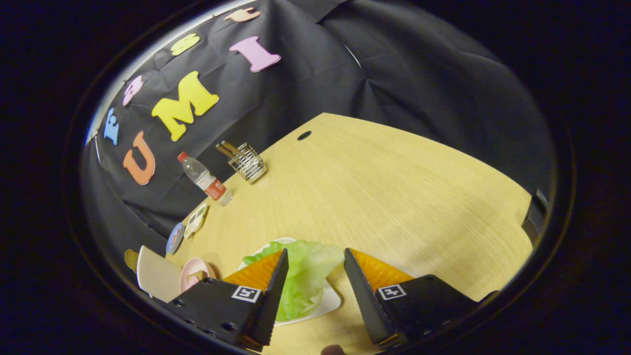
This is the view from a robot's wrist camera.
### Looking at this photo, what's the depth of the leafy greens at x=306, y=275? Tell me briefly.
Its depth is about 130 millimeters.

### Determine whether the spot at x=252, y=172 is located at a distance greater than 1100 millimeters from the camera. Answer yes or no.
no

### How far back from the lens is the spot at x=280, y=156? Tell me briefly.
It's 514 millimeters away.

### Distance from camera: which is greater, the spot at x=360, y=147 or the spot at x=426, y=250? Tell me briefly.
the spot at x=360, y=147

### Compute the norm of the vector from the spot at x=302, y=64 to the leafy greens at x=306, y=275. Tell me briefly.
Roughly 945 millimeters.

